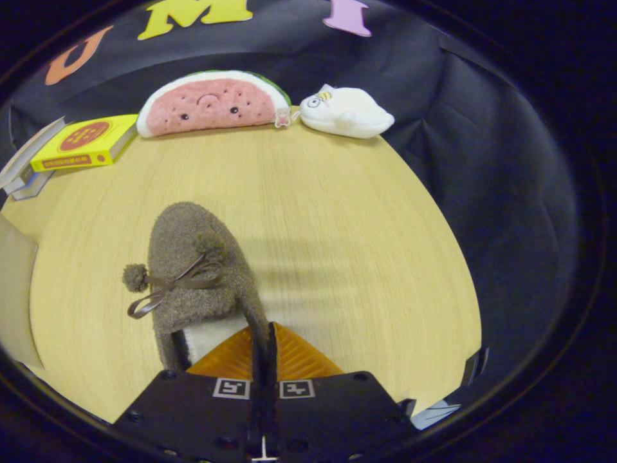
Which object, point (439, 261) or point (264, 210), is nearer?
point (264, 210)

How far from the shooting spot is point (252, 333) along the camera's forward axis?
0.381 ft

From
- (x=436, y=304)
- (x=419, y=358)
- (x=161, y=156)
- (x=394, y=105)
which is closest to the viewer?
(x=419, y=358)

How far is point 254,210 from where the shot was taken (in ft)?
0.781

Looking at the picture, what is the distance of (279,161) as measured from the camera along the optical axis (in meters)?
0.308

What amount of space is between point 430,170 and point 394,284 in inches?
27.47

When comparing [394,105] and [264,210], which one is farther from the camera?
[394,105]

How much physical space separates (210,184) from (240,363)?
243mm

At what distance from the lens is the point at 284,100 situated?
12.78 inches

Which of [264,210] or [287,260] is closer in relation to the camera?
[287,260]

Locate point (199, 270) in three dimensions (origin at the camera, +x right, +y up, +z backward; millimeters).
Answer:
(-72, -30, -123)

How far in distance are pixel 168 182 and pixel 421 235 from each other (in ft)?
1.255

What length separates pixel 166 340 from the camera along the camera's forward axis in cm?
10.4

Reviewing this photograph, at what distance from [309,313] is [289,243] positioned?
3.45 inches

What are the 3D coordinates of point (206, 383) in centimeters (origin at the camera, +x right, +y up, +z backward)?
(-3.8, -7.2, -5.4)

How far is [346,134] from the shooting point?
39.1 cm

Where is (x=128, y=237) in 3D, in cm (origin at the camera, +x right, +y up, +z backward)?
(-20.2, -0.8, -16.9)

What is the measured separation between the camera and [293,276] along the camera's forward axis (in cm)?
20.1

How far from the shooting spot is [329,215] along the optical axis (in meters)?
0.263

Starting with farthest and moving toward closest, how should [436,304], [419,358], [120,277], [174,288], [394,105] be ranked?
[394,105], [436,304], [419,358], [120,277], [174,288]

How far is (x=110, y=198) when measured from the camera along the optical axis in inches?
7.43

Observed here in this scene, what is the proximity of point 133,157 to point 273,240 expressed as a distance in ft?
1.030

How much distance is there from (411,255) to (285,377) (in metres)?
0.245
